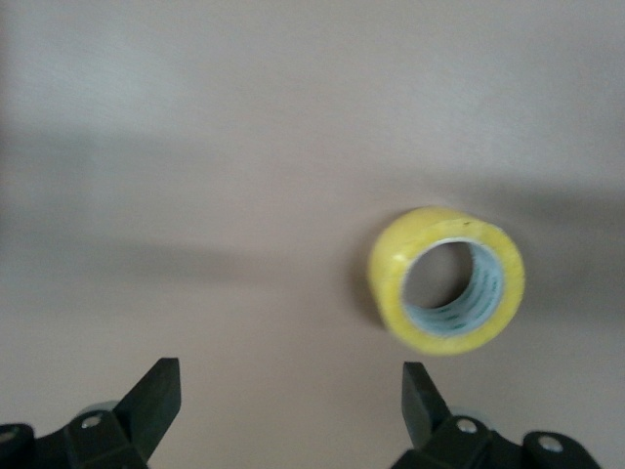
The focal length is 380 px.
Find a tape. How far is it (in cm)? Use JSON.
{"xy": [454, 327], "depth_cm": 29.1}
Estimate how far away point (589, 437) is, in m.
0.37
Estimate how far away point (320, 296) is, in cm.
32.8
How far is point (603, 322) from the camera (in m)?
0.34
